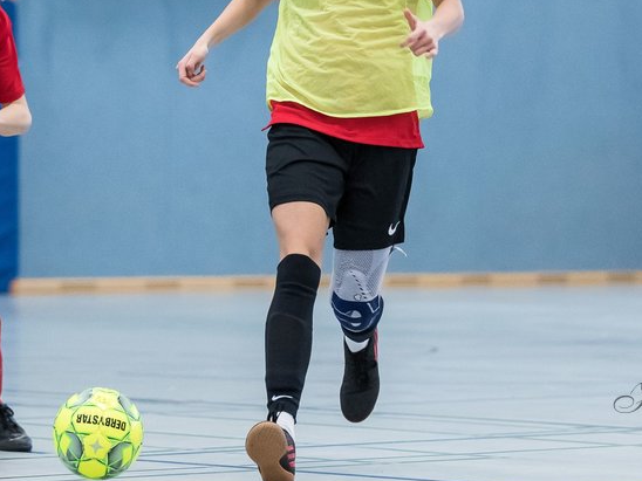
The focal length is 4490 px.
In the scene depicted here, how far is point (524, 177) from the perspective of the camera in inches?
1492

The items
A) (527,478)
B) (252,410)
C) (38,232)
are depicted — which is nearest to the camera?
(527,478)

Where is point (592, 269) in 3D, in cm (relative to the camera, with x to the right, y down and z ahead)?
(235, 25, 3882)

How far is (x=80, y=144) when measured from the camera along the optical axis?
33655 millimetres

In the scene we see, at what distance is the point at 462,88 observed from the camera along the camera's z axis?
37.0 metres

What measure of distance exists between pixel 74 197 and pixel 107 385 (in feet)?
54.9

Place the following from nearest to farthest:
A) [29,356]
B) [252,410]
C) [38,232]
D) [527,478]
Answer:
[527,478] < [252,410] < [29,356] < [38,232]

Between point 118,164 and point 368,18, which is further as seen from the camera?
point 118,164

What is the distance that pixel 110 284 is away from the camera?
1339 inches

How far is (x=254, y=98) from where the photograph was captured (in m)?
35.2

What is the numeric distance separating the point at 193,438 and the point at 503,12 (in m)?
24.7

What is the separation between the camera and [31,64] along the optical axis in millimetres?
33082

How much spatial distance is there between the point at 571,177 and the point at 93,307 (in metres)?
10.2

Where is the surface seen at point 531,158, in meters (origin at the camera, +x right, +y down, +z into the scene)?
(1.78, -0.69, 37.99)

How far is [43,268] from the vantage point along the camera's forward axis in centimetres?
3355

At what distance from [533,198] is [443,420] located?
23.9m

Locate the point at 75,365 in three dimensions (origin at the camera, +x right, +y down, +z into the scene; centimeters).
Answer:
(-103, 52, 1881)

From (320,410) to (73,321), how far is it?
1096 cm

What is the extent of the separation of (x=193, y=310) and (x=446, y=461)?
54.0ft

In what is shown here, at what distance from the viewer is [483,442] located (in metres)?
12.7

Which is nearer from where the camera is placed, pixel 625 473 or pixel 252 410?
pixel 625 473

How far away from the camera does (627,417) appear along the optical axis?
14.3 meters

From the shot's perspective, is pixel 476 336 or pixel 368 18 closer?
pixel 368 18
